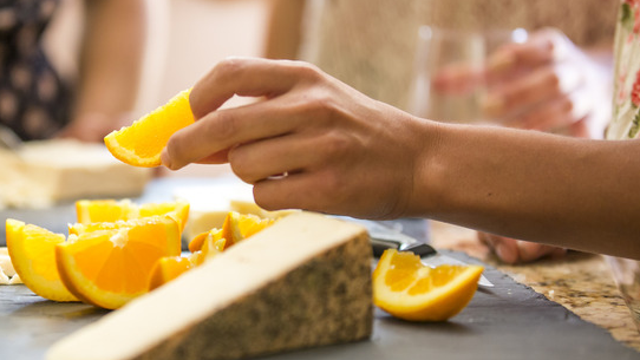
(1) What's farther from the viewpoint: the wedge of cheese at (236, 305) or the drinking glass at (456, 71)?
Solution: I'd go with the drinking glass.
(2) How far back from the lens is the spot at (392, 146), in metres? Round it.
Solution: The camera is 0.67 metres from the spot at (392, 146).
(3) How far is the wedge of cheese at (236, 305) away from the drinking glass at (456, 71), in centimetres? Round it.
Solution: Approximately 48 centimetres.
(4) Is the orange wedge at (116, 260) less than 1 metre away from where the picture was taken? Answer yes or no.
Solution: Yes
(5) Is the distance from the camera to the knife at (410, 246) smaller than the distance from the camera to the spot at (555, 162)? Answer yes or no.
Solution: No
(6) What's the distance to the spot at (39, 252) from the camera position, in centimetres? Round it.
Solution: Approximately 70 centimetres.
